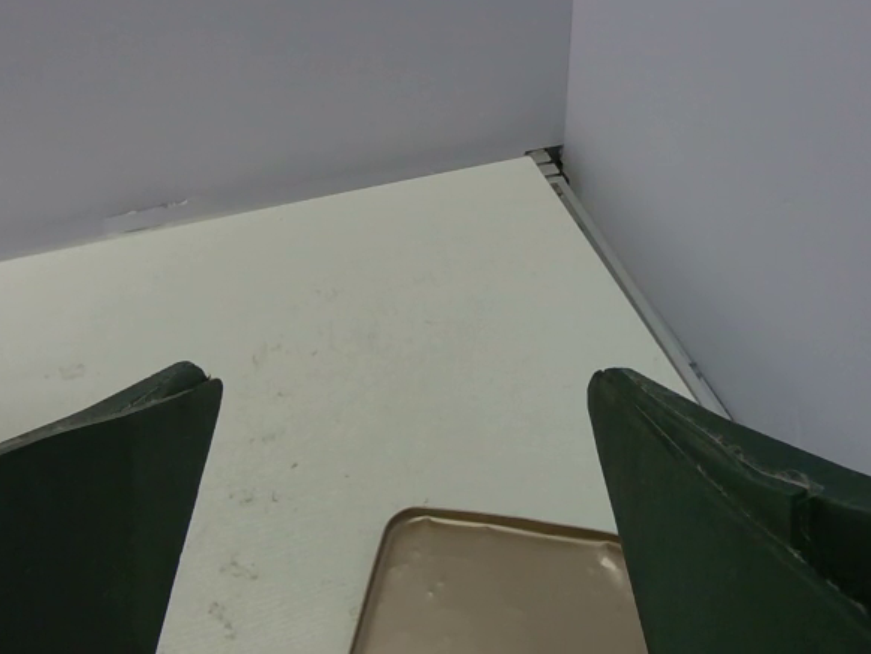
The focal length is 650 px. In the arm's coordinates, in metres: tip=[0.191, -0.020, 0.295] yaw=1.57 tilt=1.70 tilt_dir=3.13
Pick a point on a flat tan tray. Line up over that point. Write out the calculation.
Flat tan tray: pixel (502, 594)
Spot straight below the gripper: below the image
Gap right in the image ≈ 0.028 m
Gap up in the image ≈ 0.072 m
Image right, in the arm's axes = (cos(yaw), sin(yaw)) = (cos(1.57), sin(1.57)) = (0.001, 1.000)
Image up, in the arm's axes = (-sin(yaw), cos(yaw)) = (-1.000, 0.001)
Move = gap right × image right + gap up × image up = 0.028 × (0.001, 1.000) + 0.072 × (-1.000, 0.001) = (-0.072, 0.028) m
Target = tip + move = (0.191, -0.020) + (-0.072, 0.028) = (0.119, 0.008) m
Distance to move = √((-0.072)² + 0.028²) = 0.077 m
Lined up already (within 0.02 m)? 0.077 ≥ 0.02, so no
